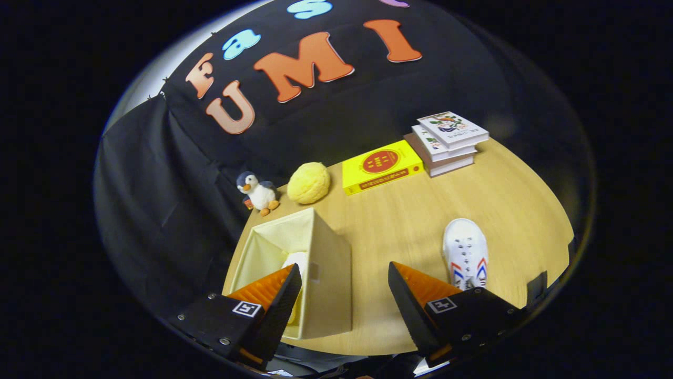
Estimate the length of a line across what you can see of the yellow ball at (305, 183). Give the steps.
Actual size: about 14.4 cm
Endpoints: (288, 183), (329, 183)
Size in pixels = 329 - 288 = 41 px
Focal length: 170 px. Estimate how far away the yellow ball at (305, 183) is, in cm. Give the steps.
Depth = focal length * actual size / size in pixels = 170 * 14.4 / 41 = 59.7 cm
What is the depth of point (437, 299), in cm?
7.3
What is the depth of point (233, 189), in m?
0.97
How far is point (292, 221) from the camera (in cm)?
33.6
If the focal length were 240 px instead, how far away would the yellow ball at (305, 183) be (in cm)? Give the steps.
Depth = focal length * actual size / size in pixels = 240 * 14.4 / 41 = 84.3 cm
